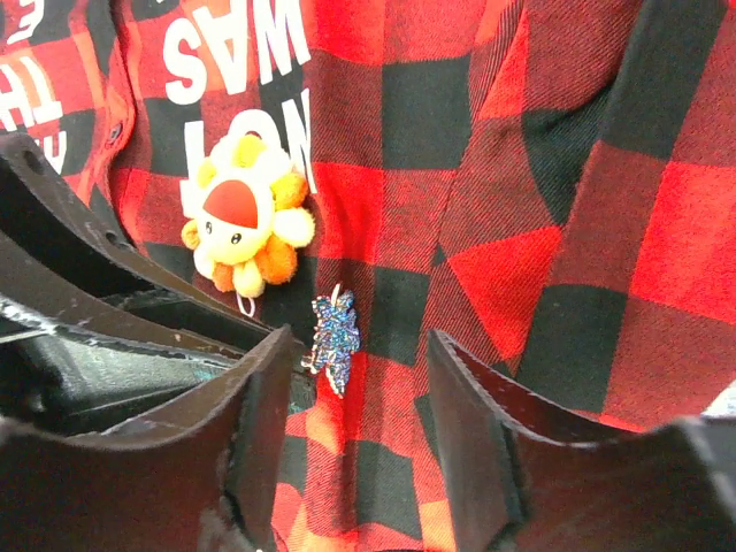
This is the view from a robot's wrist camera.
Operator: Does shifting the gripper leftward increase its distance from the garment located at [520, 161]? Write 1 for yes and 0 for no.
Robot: 1
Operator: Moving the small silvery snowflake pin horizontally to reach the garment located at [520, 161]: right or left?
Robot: right
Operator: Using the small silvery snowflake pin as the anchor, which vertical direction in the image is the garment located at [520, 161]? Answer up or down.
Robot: up
